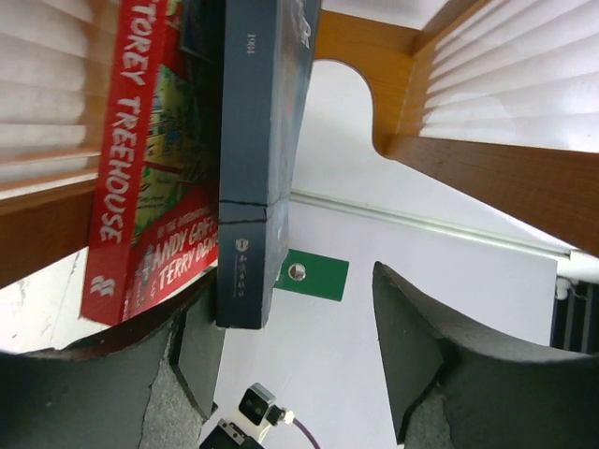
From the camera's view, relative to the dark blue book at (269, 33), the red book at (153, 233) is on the left.
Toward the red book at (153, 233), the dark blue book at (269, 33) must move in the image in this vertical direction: down.
